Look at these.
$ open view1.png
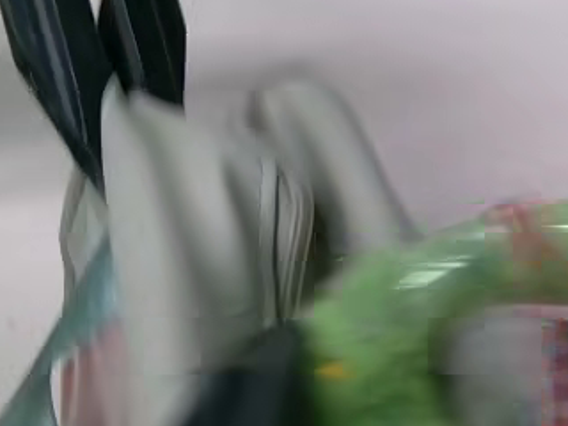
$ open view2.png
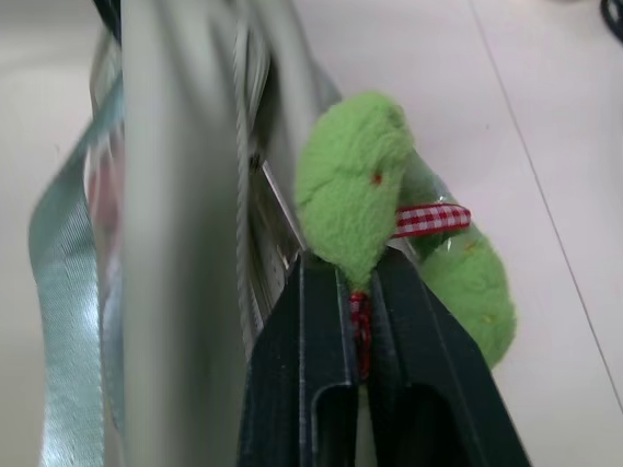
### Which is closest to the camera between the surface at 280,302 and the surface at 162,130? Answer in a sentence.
Out of the surface at 280,302 and the surface at 162,130, closest to the camera is the surface at 280,302.

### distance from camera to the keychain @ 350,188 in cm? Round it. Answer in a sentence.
The distance from the camera to the keychain @ 350,188 is 8 centimetres.

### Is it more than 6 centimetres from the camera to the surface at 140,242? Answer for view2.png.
yes

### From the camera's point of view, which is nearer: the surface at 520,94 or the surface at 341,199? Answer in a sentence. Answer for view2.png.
Between the surface at 520,94 and the surface at 341,199, the one closer to the camera is the surface at 341,199.

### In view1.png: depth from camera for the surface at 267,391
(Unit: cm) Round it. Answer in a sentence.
The surface at 267,391 is at a depth of 8 centimetres.

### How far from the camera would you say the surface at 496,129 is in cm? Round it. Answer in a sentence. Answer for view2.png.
The z-distance from the camera to the surface at 496,129 is 34 centimetres.

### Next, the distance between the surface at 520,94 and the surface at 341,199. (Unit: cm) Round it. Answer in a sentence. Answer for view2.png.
The distance from the surface at 520,94 to the surface at 341,199 is 36 centimetres.

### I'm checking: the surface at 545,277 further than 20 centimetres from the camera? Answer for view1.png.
no

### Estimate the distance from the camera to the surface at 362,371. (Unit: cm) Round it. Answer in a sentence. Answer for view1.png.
The camera is separated from the surface at 362,371 by 9 centimetres.

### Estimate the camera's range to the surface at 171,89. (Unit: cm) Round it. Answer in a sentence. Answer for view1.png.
Relative to the camera, the surface at 171,89 sits at a depth of 15 centimetres.

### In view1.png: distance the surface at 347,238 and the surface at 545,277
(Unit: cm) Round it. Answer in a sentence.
The estimated distance from the surface at 545,277 to the surface at 347,238 is 5 centimetres.

